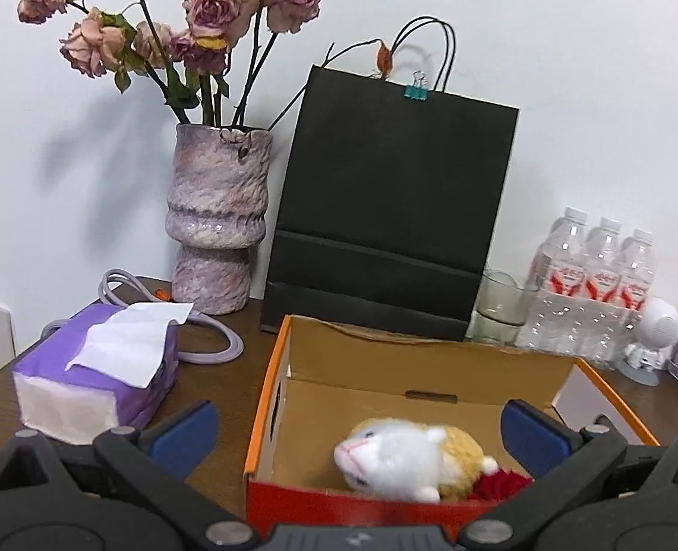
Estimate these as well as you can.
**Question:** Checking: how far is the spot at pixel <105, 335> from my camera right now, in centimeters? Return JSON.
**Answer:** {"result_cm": 31.2}

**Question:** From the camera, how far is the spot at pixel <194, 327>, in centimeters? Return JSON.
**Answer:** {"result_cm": 52.1}

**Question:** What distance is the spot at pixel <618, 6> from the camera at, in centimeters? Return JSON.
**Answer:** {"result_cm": 48.2}

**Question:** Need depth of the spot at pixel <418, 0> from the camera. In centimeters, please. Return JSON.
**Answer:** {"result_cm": 52.4}

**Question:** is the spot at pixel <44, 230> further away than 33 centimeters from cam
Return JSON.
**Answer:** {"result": true}

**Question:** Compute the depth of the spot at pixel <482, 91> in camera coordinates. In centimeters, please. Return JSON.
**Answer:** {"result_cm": 55.3}

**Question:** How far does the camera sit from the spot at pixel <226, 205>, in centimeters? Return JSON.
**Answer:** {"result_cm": 50.9}

